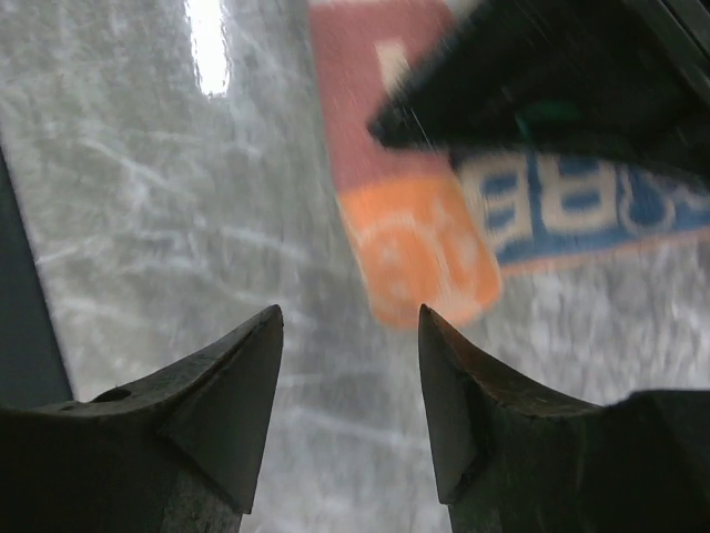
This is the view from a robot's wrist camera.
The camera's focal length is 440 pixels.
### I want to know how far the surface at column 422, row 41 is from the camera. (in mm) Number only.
145

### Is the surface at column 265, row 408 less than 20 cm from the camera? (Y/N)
Y

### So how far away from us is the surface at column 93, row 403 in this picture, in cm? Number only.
7.1

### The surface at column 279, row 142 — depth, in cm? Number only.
18.1

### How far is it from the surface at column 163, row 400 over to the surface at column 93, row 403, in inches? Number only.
0.4

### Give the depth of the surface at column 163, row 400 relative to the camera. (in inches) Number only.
2.8

